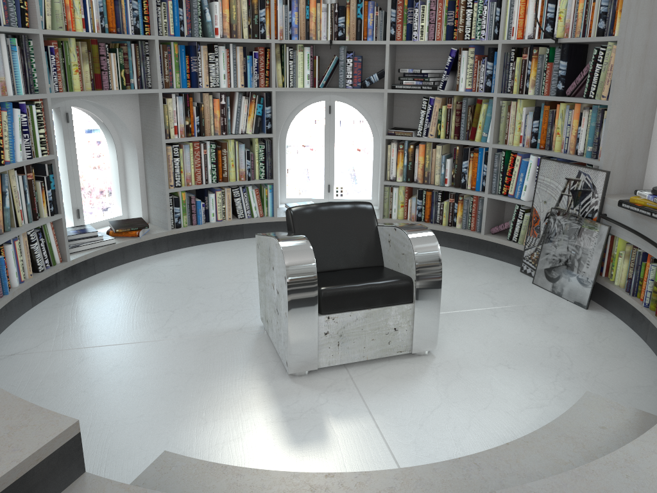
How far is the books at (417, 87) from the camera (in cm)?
476.7
